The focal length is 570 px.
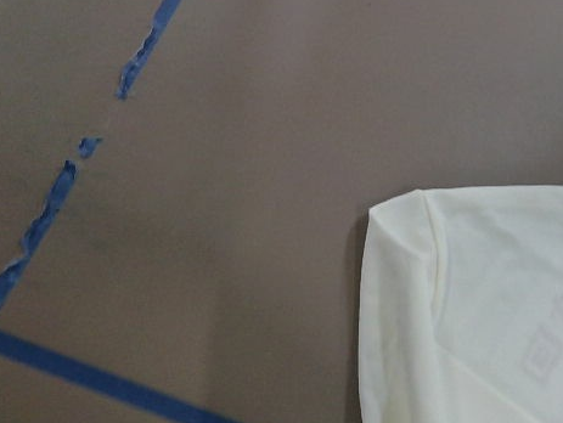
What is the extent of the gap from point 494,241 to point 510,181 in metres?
0.04

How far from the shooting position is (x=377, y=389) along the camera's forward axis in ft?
0.97

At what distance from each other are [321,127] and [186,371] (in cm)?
16.5

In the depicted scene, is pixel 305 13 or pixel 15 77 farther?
pixel 305 13

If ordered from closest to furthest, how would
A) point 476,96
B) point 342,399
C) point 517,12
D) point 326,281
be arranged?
point 342,399
point 326,281
point 476,96
point 517,12

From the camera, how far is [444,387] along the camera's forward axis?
0.989 ft

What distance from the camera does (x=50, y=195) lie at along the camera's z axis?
1.030ft

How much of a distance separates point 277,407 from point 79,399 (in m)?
0.10

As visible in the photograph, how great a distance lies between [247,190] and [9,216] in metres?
0.12

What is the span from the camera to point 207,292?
1.004 feet

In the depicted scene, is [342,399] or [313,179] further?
[313,179]

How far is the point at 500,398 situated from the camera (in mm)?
307

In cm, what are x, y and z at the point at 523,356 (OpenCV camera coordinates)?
(13.9, 8.4, 31.7)

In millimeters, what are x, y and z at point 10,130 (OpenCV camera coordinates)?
(-149, -45, 324)

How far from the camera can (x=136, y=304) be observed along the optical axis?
0.30m

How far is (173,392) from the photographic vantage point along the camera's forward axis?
286 millimetres

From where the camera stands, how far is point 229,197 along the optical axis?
0.33 meters

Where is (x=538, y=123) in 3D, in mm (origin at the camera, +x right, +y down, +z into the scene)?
(177, -61, 379)

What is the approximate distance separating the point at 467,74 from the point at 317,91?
0.11 m

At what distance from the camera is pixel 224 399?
0.944 ft

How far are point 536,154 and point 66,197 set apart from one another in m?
0.29

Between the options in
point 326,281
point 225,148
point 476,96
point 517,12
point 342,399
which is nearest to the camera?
point 342,399
